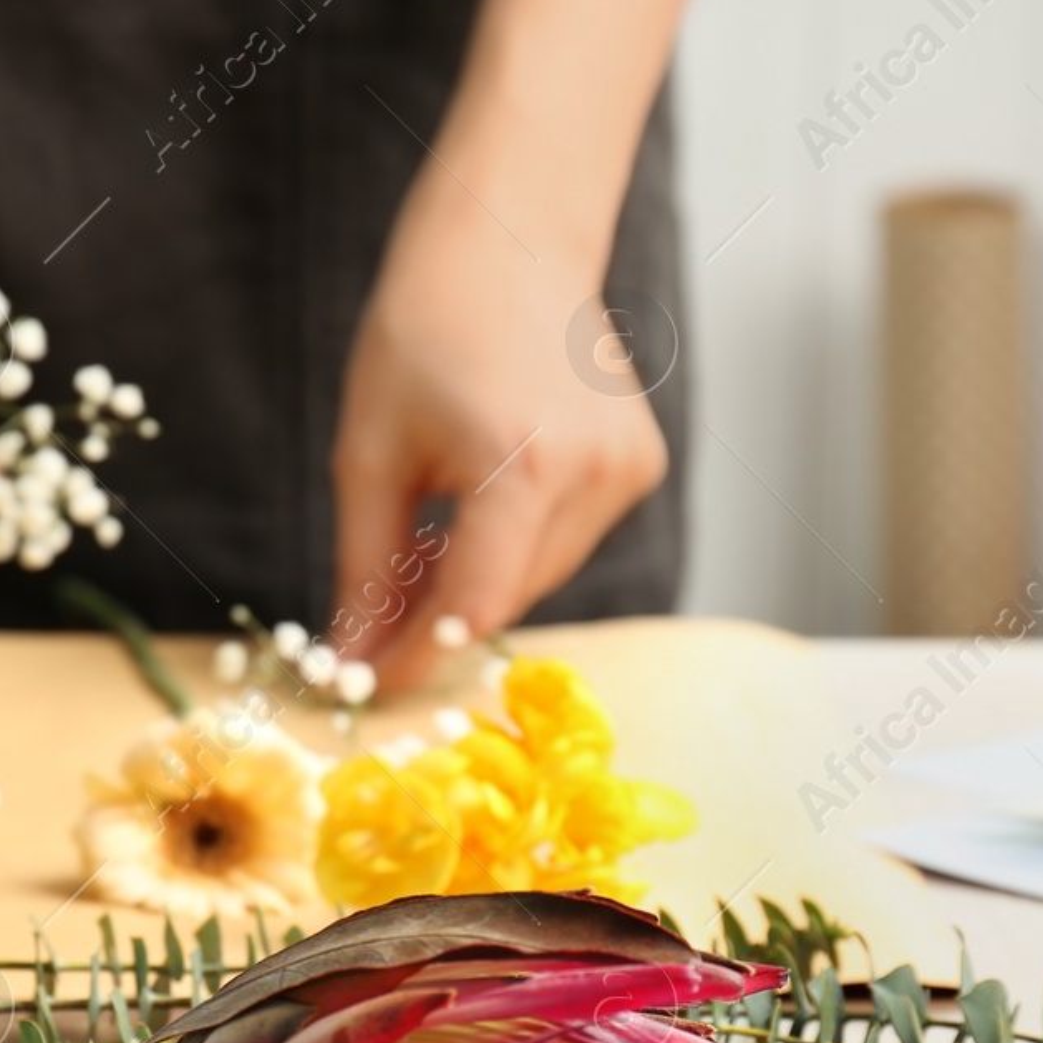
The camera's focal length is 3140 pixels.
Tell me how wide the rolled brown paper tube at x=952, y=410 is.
0.09 m.
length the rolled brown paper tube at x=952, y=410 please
0.26 m.
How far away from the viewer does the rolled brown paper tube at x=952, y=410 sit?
1.87 m.
